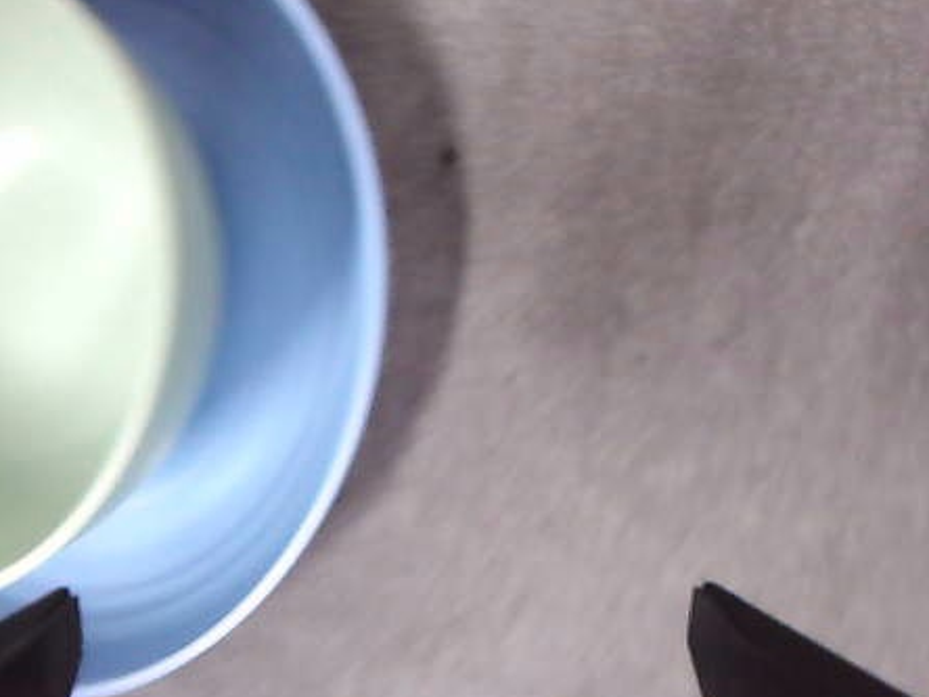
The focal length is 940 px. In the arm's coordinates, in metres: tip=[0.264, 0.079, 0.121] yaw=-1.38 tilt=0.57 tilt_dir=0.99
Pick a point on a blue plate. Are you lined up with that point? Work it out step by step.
Blue plate: pixel (195, 1)
Where the gripper would land: (563, 529)
Error right in the image ≈ -0.083 m
Error up in the image ≈ 0.122 m
Image right, in the arm's axes = (cos(yaw), sin(yaw)) = (cos(-1.38), sin(-1.38)) = (0.190, -0.982)
Image up, in the arm's axes = (-sin(yaw), cos(yaw)) = (0.982, 0.190)
Move = error right × image right + error up × image up = -0.083 × (0.190, -0.982) + 0.122 × (0.982, 0.190) = (0.104, 0.105) m
Target = tip + move = (0.264, 0.079) + (0.104, 0.105) = (0.368, 0.184) m
Length of the move = √(0.104² + 0.105²) = 0.148 m
Lined up (within 0.02 m)? 0.148 ≥ 0.02, so no
